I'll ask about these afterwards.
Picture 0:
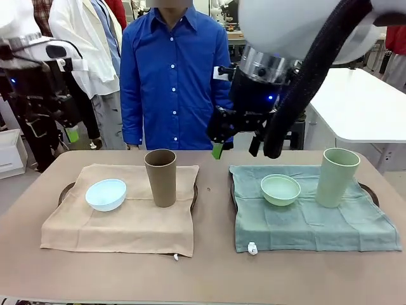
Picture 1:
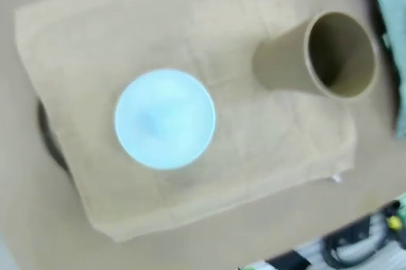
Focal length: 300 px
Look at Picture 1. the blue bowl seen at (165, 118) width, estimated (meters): 0.117
